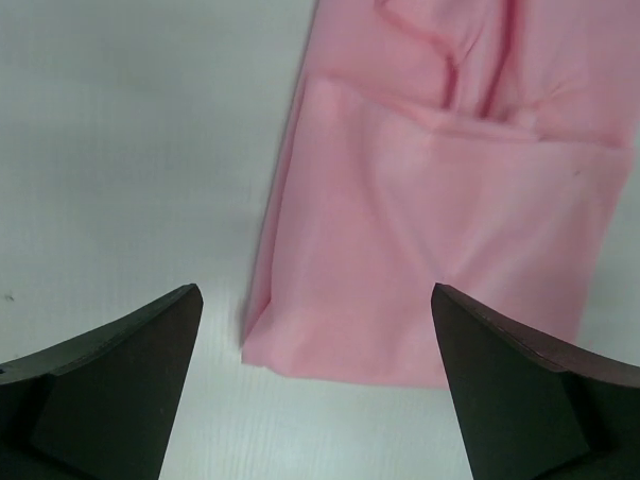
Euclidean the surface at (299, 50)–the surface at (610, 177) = 21.8 cm
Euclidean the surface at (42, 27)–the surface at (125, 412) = 19.0 cm
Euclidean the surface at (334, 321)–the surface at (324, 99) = 12.8 cm
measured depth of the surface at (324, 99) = 22.5 cm
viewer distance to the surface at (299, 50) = 21.9 cm
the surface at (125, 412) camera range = 9.3 cm
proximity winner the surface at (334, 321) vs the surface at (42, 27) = the surface at (42, 27)
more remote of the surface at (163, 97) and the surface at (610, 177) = the surface at (610, 177)
